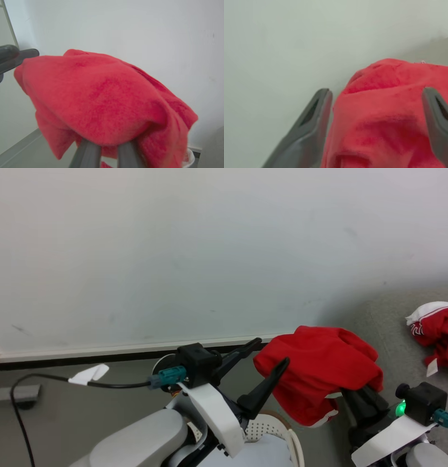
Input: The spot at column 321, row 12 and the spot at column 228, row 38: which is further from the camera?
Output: spot at column 321, row 12
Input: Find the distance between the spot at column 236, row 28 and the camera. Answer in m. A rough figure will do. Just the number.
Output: 0.51
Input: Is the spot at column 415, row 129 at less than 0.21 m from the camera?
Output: Yes
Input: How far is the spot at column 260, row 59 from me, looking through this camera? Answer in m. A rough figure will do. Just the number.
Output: 0.58
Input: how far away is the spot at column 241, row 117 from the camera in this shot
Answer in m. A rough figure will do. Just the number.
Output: 0.60
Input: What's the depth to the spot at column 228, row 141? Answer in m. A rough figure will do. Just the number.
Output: 0.60
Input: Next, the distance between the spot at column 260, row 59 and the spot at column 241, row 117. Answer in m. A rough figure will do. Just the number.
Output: 0.16
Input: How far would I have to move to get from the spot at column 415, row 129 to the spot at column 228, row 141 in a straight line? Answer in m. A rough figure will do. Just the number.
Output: 0.59
